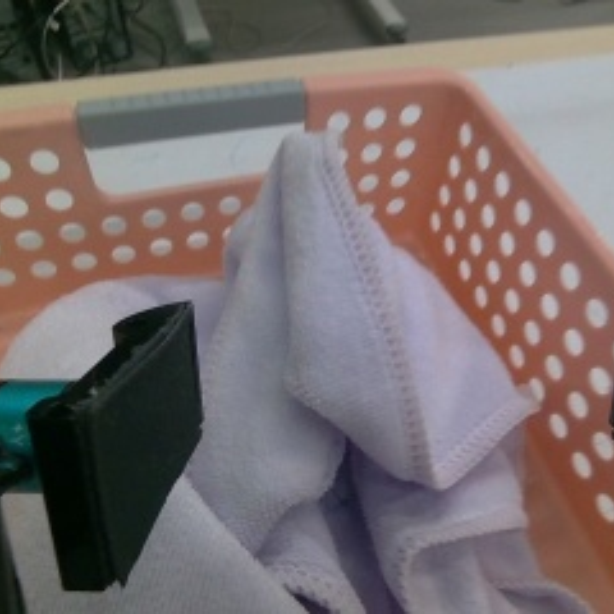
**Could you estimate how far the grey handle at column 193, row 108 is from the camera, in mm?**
approximately 191 millimeters

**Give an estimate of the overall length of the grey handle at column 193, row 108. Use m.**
approximately 0.080 meters

